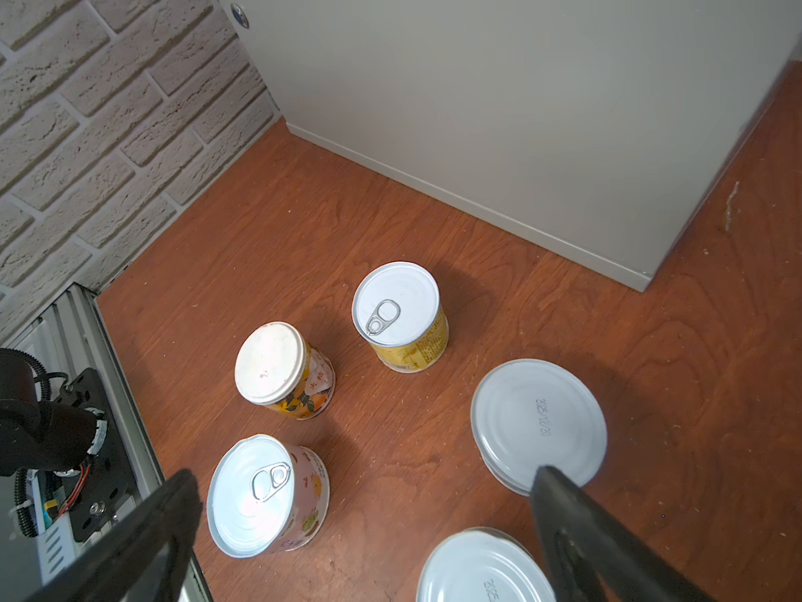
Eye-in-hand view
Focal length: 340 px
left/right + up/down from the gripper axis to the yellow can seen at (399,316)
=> Go 3.2 centimetres right and 5.3 centimetres down.
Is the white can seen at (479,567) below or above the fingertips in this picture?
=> The white can seen at (479,567) appears below the fingertips in the picture.
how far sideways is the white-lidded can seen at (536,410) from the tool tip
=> From here, 11.0 centimetres right.
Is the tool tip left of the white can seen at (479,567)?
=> yep
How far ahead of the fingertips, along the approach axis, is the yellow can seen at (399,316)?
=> 17.8 centimetres in the pointing direction.
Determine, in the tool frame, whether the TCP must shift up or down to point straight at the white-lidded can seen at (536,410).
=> Shift down.
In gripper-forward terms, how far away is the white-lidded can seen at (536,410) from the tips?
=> Something like 9.6 centimetres.
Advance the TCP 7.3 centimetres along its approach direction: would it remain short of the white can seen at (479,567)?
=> nope
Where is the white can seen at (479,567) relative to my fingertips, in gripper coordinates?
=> Shift 6.6 centimetres right, 12.3 centimetres down and 4.1 centimetres forward.
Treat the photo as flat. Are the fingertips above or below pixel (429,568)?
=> The fingertips appear above pixel (429,568) in the photo.
